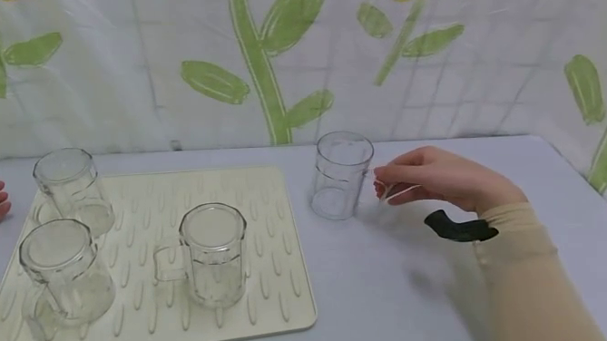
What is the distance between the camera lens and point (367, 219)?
660 mm

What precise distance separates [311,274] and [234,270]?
111 mm

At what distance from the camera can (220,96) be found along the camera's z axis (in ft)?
2.205

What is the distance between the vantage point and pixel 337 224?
65.1 cm

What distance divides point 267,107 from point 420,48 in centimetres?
25.8

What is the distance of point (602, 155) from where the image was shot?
0.718 metres

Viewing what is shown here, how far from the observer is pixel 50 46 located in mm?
550

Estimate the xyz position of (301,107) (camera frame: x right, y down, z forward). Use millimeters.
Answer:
(-3, -116, 717)

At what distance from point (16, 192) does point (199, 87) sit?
0.392m

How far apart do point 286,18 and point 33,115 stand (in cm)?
43.2

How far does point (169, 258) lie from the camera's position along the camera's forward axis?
1.897 ft

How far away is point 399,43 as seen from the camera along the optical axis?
66.0 centimetres

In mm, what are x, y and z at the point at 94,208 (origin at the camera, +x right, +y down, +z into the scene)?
(-310, 64, 610)

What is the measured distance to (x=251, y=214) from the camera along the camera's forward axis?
0.651 m

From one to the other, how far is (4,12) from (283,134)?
46.8 cm

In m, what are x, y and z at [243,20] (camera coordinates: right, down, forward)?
(-0.083, -0.235, 0.583)

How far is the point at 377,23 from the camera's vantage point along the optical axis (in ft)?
2.046
